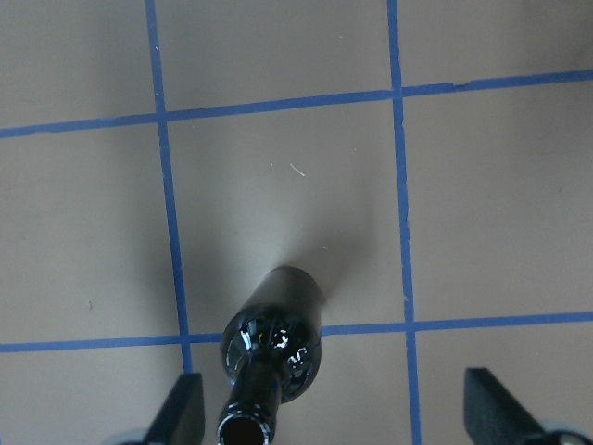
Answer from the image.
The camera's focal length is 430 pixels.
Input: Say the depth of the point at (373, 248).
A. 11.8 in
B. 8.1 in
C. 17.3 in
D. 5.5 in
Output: C. 17.3 in
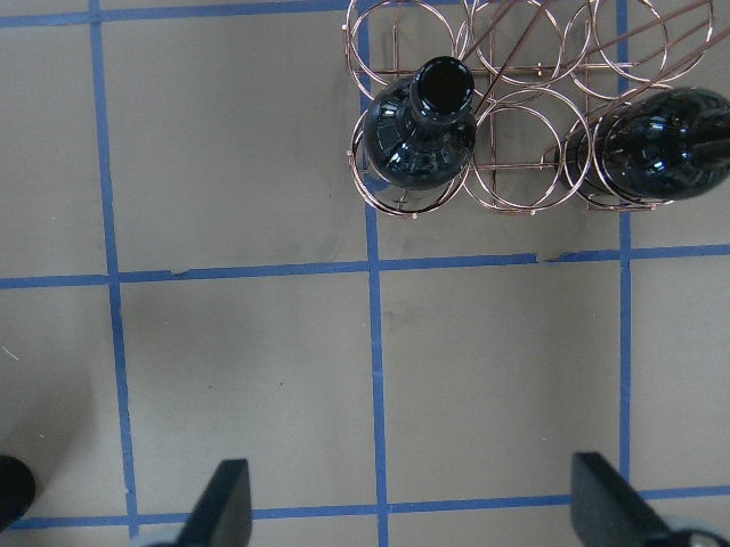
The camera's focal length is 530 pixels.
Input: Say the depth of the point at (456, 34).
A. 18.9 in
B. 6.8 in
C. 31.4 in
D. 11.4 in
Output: A. 18.9 in
